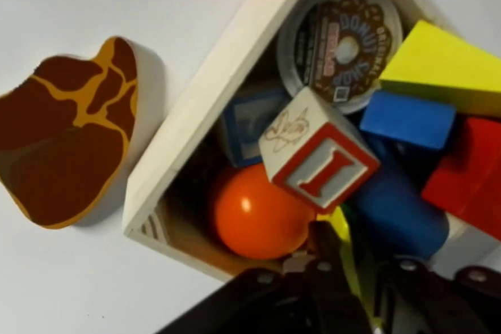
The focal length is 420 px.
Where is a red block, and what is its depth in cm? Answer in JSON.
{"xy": [499, 180], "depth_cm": 15.1}
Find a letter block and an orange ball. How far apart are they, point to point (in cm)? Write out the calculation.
Letter block: pixel (320, 151), depth ≈ 14.3 cm
Orange ball: pixel (258, 214), depth ≈ 16.9 cm
Offset across the image ≈ 3.2 cm
Depth offset = 16.9 - 14.3 = 2.6 cm
Total distance = √(offset across the image² + depth offset²) = √(3.2² + 2.6²) = 4.1 cm
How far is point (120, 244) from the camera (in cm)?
21.7
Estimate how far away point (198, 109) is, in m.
0.152
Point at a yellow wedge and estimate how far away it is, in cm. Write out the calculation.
Position in the image: (465, 72)
Edge pixels: (468, 113), (495, 56)
Size in the image = √((495 - 468)² + (113 - 56)²) = 63 px
Real size ≈ 2.2 cm
Distance from the camera = focal length · real size / size in the image = 420 · 2.2 / 63 = 14.7 cm
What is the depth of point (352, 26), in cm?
15.1
